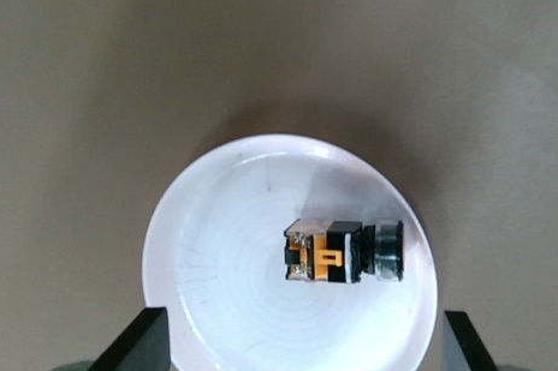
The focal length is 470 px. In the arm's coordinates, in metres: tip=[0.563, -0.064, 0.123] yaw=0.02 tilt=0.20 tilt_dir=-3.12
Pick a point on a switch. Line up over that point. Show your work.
Switch: pixel (344, 255)
Going straight down, the gripper lands at: (354, 240)
Offset right in the image ≈ -0.005 m
Offset up in the image ≈ -0.008 m
Image right, in the arm's axes = (cos(yaw), sin(yaw)) = (cos(0.02), sin(0.02)) = (1.000, 0.020)
Image up, in the arm's axes = (-sin(yaw), cos(yaw)) = (-0.020, 1.000)
Move = offset right × image right + offset up × image up = -0.005 × (1.000, 0.020) + (-0.008) × (-0.020, 1.000) = (-0.005, -0.008) m
Goal = tip + move = (0.563, -0.064) + (-0.005, -0.008) = (0.558, -0.072) m
Distance to move = √((-0.005)² + (-0.008)²) = 0.009 m
Lined up before moving (within 0.02 m)? 0.009 < 0.02, so yes
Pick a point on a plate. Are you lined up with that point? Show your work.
Plate: pixel (230, 345)
Going straight down, the gripper lands at: (354, 240)
Offset right in the image ≈ -0.090 m
Offset up in the image ≈ -0.086 m
Image right, in the arm's axes = (cos(yaw), sin(yaw)) = (cos(0.02), sin(0.02)) = (1.000, 0.020)
Image up, in the arm's axes = (-sin(yaw), cos(yaw)) = (-0.020, 1.000)
Move = offset right × image right + offset up × image up = -0.090 × (1.000, 0.020) + (-0.086) × (-0.020, 1.000) = (-0.088, -0.088) m
Goal = tip + move = (0.563, -0.064) + (-0.088, -0.088) = (0.475, -0.152) m
Distance to move = √((-0.088)² + (-0.088)²) = 0.124 m
Lined up (within 0.02 m)? 0.124 ≥ 0.02, so no
